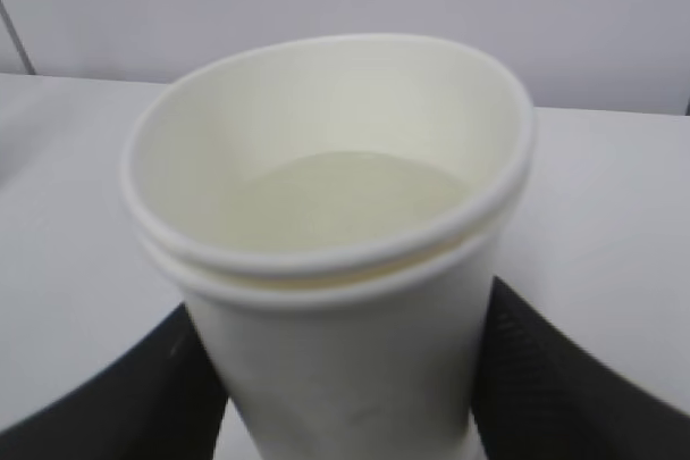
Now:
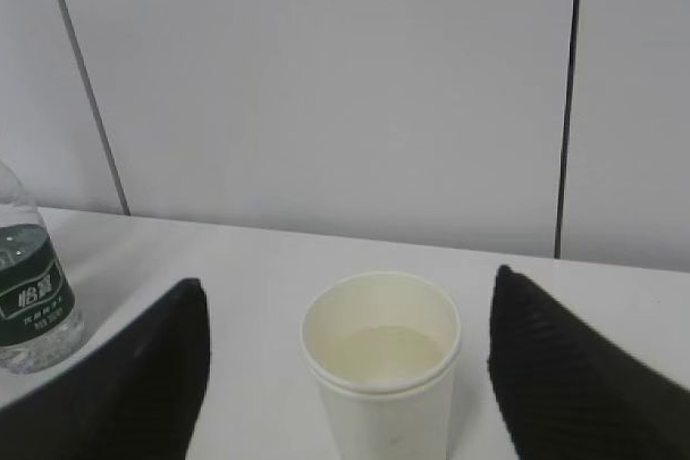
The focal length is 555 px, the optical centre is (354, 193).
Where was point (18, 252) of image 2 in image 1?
out of view
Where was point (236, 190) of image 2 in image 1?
[172, 28]
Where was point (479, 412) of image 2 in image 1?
hidden
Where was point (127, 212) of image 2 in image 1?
[32, 73]
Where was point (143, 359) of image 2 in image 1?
on the gripper
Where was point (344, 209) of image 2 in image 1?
hidden
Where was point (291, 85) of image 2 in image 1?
out of view
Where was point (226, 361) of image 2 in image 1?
[132, 297]
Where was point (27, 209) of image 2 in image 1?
out of view
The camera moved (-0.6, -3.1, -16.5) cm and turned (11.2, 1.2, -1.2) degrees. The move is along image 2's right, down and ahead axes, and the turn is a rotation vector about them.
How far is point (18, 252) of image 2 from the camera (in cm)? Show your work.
Same point in image 1: out of view, so can't triangulate
Depth by eye ≈ 34.8 cm
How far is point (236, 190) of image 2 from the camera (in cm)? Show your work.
Same point in image 1: (172, 28)
Lens distortion: small
Without the rotation = (172, 28) rotated by (-11.2, -1.2, 1.2) degrees = (169, 137)
Disparity in x = 169 - 236 = -67 px
Pixels from centre = 169 - 354 = -185 px
Depth = (focal length · move right - pixels from centre · move ahead) / disparity = (555 · (-0.6) - (-185) · (-16.5)) / (-67) = (-333 - 3052.5) / (-67) = -3385.5 / (-67) = 50.5 cm
